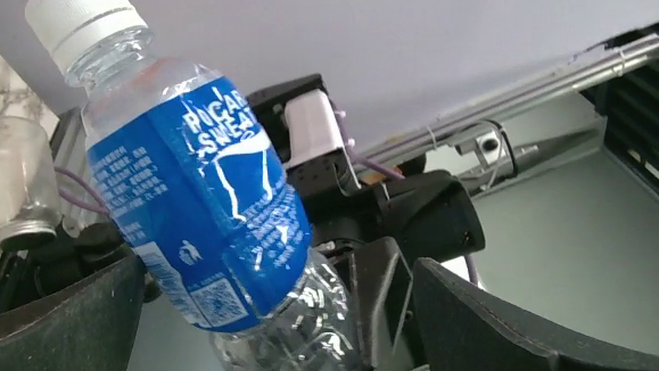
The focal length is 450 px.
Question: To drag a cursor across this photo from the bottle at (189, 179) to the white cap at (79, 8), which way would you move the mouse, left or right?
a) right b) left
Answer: b

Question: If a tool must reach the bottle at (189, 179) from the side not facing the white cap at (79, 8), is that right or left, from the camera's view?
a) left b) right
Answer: b

